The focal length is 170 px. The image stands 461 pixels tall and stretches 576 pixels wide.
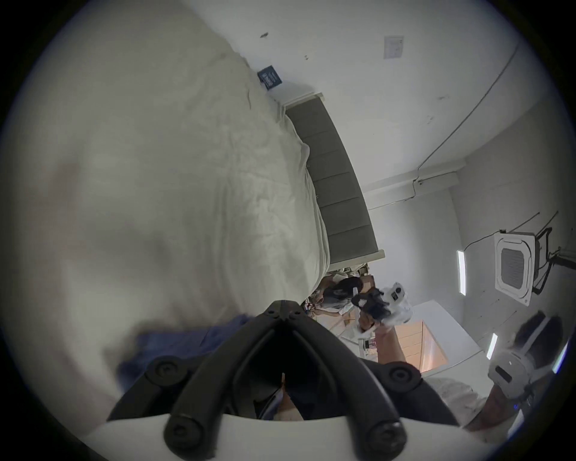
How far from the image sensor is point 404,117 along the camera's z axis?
55.04 inches

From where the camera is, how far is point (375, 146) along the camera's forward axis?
2.138 meters

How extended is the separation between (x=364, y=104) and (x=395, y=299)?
165.9 cm

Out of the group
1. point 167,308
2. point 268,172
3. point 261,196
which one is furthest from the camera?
point 268,172

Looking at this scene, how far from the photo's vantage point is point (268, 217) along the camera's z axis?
43.0cm

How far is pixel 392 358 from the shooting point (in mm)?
374

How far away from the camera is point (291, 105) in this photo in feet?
3.348

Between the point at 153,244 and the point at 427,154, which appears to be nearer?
the point at 153,244

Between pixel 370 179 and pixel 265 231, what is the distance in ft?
14.525

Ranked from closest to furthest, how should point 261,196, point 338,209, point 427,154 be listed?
point 261,196
point 338,209
point 427,154

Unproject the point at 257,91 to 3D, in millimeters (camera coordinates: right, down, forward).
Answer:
(-142, -646, 609)

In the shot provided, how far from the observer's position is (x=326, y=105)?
1179 millimetres

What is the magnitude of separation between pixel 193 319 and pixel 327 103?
1.603 m

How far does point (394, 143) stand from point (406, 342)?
212.68 inches

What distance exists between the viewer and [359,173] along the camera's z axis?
3269mm

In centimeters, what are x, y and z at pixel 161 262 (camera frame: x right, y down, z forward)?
(-13.6, 3.4, 14.8)

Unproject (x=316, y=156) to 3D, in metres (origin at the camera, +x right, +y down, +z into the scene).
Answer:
(0.172, -0.449, 0.955)

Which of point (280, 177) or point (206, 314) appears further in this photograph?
point (280, 177)

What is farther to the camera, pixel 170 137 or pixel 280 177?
pixel 280 177

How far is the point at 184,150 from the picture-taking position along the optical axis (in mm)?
202

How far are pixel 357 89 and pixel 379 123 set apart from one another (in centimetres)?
74.0

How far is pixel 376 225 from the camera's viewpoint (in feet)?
16.422

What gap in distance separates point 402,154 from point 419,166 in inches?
72.56
